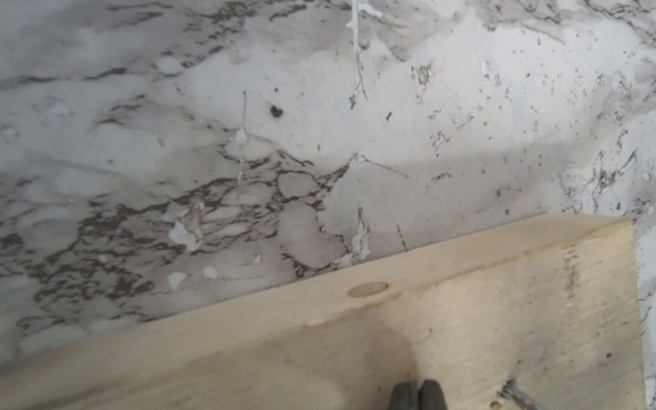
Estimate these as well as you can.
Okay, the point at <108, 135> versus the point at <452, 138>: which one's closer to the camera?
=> Pretty sure it's the point at <108, 135>.
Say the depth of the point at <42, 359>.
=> Depth: 93 mm.
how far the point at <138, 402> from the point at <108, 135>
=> My estimate is 60 mm.
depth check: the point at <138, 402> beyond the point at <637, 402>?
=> no
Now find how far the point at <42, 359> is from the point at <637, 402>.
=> My estimate is 163 mm.
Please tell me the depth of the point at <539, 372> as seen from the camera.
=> Roughly 95 mm from the viewpoint.
